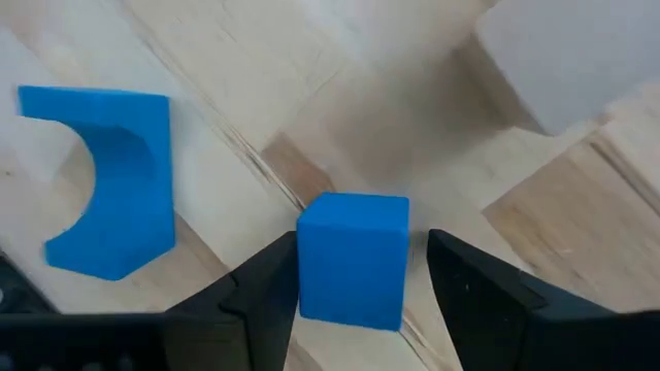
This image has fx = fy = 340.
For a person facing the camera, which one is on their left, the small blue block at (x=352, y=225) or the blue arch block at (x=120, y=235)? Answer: The small blue block.
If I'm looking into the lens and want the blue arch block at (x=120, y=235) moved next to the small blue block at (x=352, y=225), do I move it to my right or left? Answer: Left.
